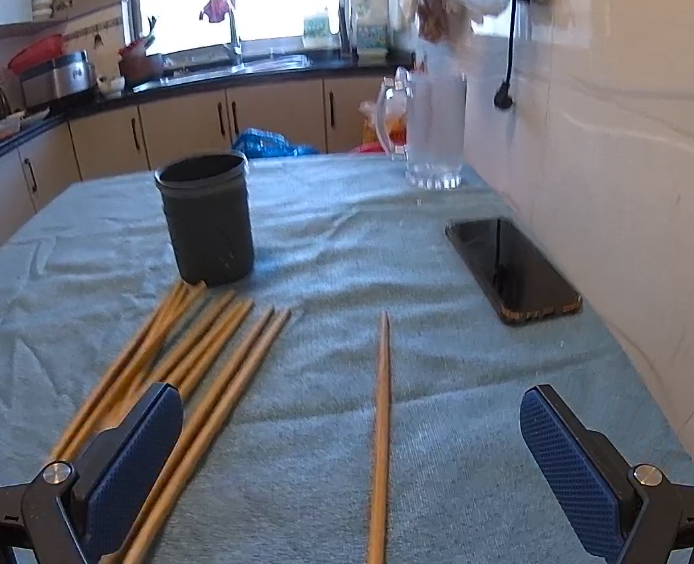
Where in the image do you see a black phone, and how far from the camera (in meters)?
(512, 270), 0.350 meters

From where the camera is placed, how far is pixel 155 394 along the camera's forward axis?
0.100 meters

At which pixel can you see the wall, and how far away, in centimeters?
(647,30), 29.2 centimeters

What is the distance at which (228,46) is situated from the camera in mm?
1639

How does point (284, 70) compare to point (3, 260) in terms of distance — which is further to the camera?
point (284, 70)

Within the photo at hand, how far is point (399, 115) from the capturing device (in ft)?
1.773

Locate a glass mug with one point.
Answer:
(432,135)

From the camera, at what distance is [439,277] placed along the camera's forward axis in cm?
36.0

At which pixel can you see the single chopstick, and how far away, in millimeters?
[378, 466], 208 millimeters

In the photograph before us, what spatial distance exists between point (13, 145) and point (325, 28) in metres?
1.492

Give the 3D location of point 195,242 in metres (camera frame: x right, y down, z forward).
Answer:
(-0.128, -0.033, 0.328)

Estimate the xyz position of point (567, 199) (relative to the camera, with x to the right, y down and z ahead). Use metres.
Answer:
(0.331, -0.122, 0.543)

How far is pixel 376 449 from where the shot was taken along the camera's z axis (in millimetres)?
218

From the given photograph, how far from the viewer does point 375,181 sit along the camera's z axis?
555 millimetres

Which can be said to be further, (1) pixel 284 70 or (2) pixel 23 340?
(1) pixel 284 70

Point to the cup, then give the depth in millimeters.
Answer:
(205, 218), 316 millimeters

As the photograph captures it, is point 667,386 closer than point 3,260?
Yes

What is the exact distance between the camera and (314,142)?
1.500m

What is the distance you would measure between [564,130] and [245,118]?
1.216 metres

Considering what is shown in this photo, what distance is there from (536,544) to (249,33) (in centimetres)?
219.3

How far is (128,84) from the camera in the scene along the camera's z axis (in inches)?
60.67

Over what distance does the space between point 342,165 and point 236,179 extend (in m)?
0.320
